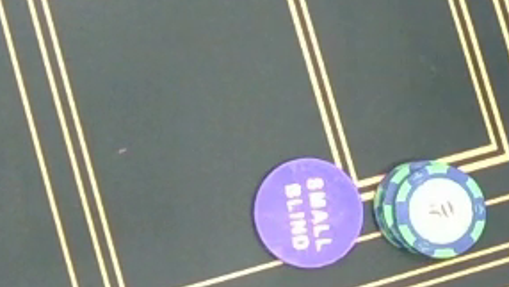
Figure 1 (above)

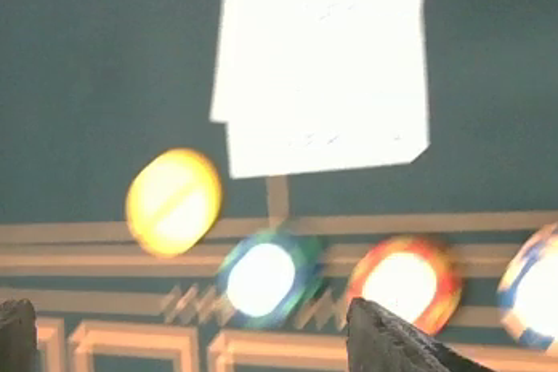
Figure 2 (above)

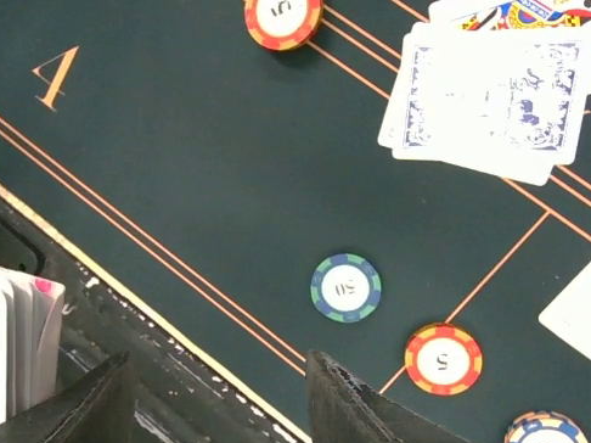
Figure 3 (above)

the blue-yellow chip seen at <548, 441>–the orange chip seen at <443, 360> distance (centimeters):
7.3
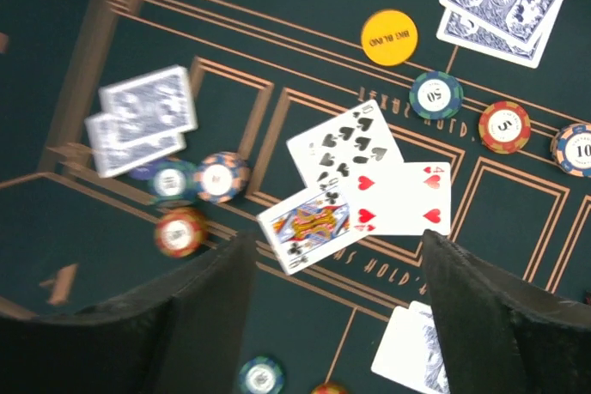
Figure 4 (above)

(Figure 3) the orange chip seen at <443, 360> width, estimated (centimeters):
4.1
